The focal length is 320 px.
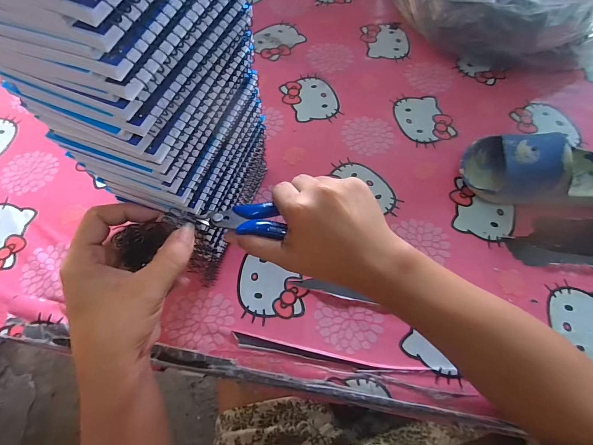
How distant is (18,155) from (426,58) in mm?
582

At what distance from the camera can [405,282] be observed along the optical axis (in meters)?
0.224

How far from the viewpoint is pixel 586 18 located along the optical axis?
14.82 inches

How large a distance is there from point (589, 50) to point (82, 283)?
66.1cm

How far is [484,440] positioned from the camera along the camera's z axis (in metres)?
0.394

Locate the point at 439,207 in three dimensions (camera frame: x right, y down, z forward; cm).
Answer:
(17.0, -1.8, 37.2)

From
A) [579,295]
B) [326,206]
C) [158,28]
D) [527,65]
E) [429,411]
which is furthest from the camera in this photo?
[527,65]

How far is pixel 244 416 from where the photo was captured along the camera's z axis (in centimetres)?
42.6

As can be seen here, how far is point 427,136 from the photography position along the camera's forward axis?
16.12 inches

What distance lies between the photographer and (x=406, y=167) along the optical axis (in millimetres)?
394

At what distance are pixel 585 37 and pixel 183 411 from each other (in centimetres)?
132.0

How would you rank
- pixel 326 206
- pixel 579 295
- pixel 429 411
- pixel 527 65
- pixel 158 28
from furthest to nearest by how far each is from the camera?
pixel 527 65, pixel 579 295, pixel 429 411, pixel 326 206, pixel 158 28

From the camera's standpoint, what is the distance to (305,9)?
1.709 ft

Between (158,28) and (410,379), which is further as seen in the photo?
(410,379)

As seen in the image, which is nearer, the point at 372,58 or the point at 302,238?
the point at 302,238

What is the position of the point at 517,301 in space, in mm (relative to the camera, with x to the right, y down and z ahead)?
(233, 83, 333)

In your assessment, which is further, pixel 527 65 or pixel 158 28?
pixel 527 65

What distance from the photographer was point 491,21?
381 mm

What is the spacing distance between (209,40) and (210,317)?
251mm

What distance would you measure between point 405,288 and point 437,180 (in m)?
0.208

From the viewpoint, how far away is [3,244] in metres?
0.366

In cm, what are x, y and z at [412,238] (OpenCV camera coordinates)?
(13.4, 1.8, 36.2)

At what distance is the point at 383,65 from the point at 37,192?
1.608 feet
